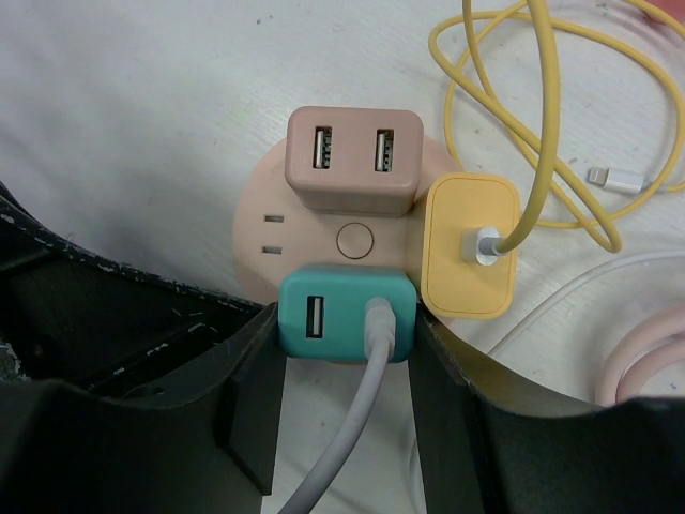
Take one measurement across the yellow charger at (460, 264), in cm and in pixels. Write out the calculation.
Physical size ≈ 4.3 cm
Edges: (457, 317), (466, 173)
Apparent size = √((466 − 457)² + (317 − 173)²) = 144 px
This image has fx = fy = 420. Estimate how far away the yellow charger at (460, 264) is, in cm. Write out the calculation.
Distance from the camera = focal length × physical size / apparent size = 420 × 4.3 / 144 = 12.5 cm
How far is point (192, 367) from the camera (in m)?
0.089
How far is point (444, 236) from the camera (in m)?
0.124
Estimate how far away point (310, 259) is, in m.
0.169
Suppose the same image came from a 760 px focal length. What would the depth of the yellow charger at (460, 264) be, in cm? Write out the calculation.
Distance from the camera = focal length × physical size / apparent size = 760 × 4.3 / 144 = 22.7 cm
